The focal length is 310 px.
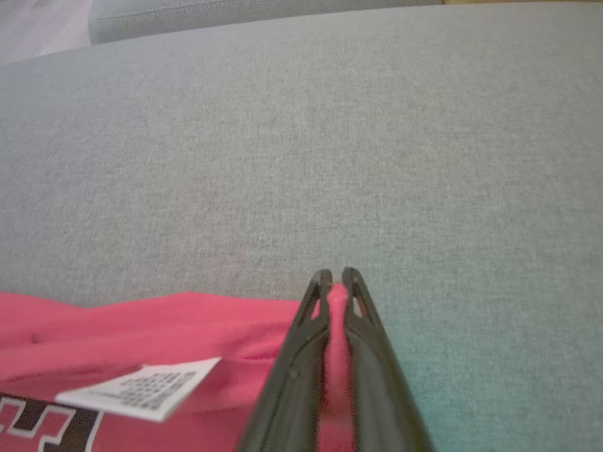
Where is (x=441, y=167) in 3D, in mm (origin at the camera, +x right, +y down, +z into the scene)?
(88, -37, 192)

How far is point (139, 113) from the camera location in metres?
0.273

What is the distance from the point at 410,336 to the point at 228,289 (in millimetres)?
100

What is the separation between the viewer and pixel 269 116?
0.790 feet

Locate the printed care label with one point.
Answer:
(140, 387)

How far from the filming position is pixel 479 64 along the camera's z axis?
24.1 cm

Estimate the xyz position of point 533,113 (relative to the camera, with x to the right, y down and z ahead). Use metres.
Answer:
(0.159, -0.078, 0.205)

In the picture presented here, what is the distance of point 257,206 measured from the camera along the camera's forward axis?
200 millimetres

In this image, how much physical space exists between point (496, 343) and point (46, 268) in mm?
265

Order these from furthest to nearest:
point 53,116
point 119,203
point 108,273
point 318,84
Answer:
point 53,116, point 318,84, point 119,203, point 108,273

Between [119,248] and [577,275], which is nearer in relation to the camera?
[577,275]

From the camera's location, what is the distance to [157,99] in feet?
0.920

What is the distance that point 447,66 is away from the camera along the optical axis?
9.62 inches

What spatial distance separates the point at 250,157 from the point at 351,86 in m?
0.097

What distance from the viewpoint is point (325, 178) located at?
0.661ft

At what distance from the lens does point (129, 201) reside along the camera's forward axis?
222 millimetres

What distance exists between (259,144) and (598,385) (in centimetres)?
23.4

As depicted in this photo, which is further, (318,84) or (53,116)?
(53,116)
